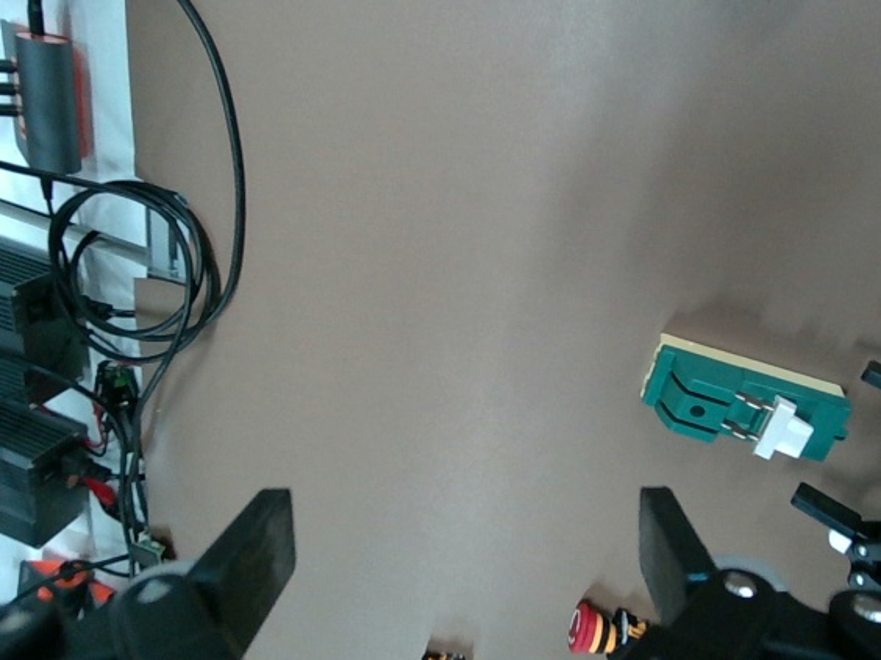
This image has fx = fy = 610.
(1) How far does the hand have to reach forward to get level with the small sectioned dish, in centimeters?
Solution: Small sectioned dish not visible
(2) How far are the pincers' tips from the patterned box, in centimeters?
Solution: Not in this picture
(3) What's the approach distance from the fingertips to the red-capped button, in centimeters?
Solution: 30.4 centimeters
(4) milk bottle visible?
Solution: No
